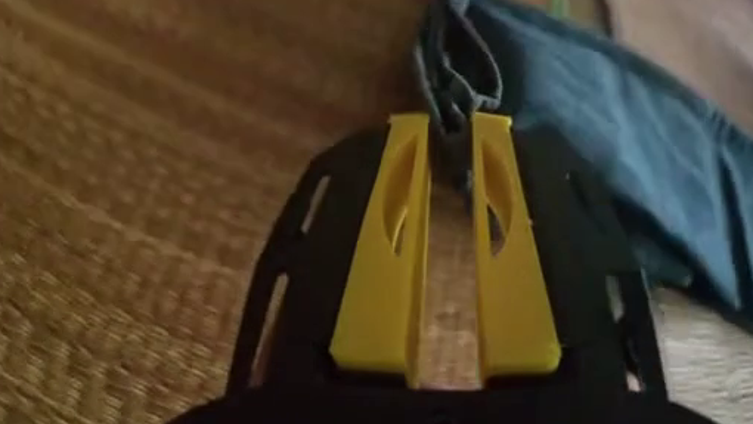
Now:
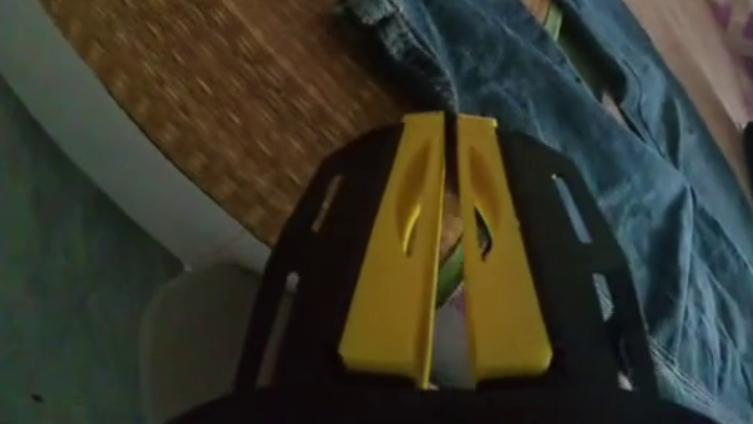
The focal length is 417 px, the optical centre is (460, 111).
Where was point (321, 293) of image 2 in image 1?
on the gripper
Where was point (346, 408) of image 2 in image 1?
on the gripper
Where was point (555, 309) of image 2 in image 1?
on the gripper
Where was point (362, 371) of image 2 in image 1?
on the gripper
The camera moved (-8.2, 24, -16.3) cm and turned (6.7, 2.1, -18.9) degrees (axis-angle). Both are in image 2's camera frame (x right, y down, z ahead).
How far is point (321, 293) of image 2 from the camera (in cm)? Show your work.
Same point in image 1: it moves with the camera, so can't triangulate
Depth by eye ~ 7.0 cm
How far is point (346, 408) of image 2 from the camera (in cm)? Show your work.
Same point in image 1: it moves with the camera, so can't triangulate
Depth by eye ~ 4.8 cm
